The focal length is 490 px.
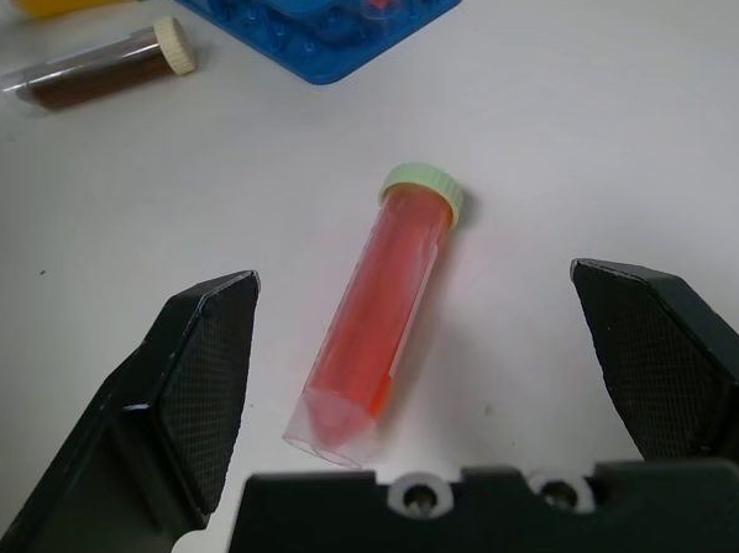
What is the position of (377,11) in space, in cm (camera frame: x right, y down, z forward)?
(0.5, -15.6, 28.6)

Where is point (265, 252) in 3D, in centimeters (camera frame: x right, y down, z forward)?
(-4.6, -1.1, 21.6)

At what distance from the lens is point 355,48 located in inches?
11.33

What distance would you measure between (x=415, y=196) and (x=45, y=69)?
25.5 cm

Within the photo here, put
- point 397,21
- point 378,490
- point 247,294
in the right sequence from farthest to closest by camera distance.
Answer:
point 397,21 > point 247,294 > point 378,490

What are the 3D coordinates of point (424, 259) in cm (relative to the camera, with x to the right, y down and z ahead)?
(2.1, -0.6, 18.4)

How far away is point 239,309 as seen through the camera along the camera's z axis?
88 millimetres

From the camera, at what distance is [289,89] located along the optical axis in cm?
28.8

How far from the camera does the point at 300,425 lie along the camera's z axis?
15.9cm

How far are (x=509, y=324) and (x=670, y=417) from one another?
107mm

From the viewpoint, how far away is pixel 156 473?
0.063 meters

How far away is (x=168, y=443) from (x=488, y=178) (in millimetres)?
189

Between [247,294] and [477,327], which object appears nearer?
[247,294]

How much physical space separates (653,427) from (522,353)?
9.6 centimetres

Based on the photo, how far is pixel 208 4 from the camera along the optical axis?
33.3 cm

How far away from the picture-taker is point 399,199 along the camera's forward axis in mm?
196

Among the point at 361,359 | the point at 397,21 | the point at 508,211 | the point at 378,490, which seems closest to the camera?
the point at 378,490

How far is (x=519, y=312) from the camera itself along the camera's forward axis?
0.179m

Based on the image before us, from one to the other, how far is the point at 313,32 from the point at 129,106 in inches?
4.88

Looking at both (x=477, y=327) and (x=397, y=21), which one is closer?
(x=477, y=327)

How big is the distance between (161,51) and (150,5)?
0.395ft

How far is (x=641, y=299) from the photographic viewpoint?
0.254 ft

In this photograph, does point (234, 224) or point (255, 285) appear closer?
point (255, 285)
